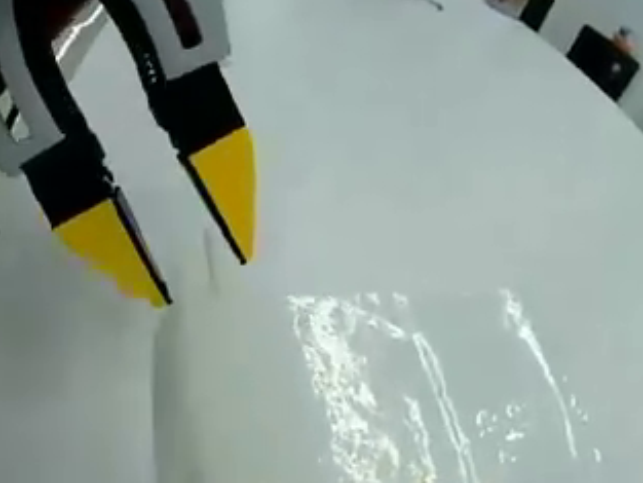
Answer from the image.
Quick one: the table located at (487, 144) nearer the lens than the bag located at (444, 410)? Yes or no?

no

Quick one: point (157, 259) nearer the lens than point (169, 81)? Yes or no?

no

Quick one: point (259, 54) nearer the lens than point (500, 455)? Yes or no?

no

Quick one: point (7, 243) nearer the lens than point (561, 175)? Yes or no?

yes

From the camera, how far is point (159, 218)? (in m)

About 0.233m from the camera.

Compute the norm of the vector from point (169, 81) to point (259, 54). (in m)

Estimated: 0.332m.

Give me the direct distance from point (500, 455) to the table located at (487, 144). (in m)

Estimated: 0.329m.

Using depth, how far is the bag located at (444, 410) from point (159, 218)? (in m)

It comes to 0.187m.

